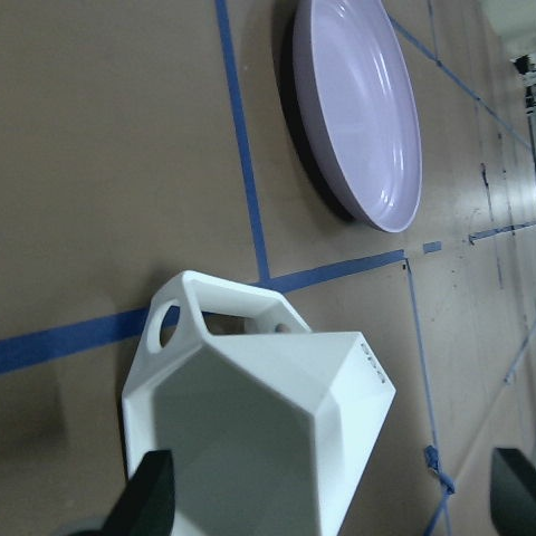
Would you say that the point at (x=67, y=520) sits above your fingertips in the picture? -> No.
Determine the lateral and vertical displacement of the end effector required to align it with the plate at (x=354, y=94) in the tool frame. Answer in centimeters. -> The gripper should go 3.4 cm to the right and 16.8 cm up.
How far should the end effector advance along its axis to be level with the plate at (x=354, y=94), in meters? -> 0.261 m.
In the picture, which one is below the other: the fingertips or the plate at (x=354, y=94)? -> The fingertips appear below the plate at (x=354, y=94) in the picture.
